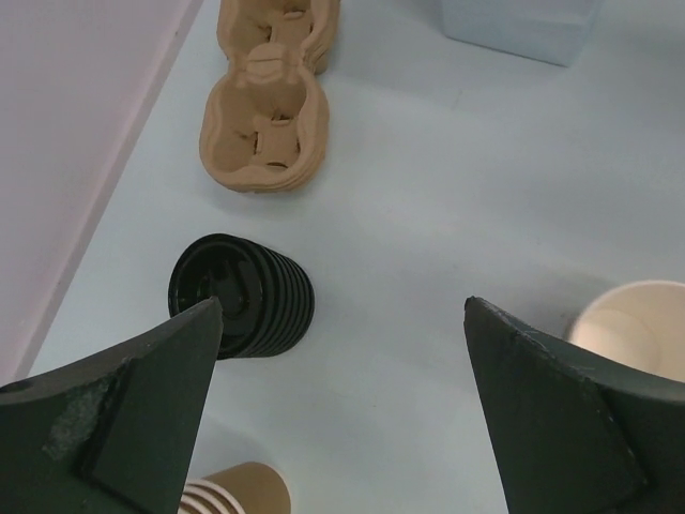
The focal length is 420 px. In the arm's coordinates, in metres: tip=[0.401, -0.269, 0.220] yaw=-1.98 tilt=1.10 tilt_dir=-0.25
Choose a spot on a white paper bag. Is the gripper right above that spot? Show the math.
White paper bag: at (548, 31)
Spot straight below the gripper: (417, 328)
Gap right in the image ≈ 0.111 m
Gap up in the image ≈ 0.213 m
Image right, in the arm's axes = (cos(yaw), sin(yaw)) = (cos(-1.98), sin(-1.98)) = (-0.398, -0.917)
Image up, in the arm's axes = (-sin(yaw), cos(yaw)) = (0.917, -0.398)
Move = gap right * image right + gap up * image up = 0.111 * (-0.398, -0.917) + 0.213 * (0.917, -0.398) = (0.151, -0.187) m
Target = tip + move = (0.401, -0.269) + (0.151, -0.187) = (0.552, -0.456) m
Length of the move = sqrt(0.151^2 + (-0.187)^2) = 0.240 m
Lined up (within 0.02 m)? 0.240 >= 0.02, so no
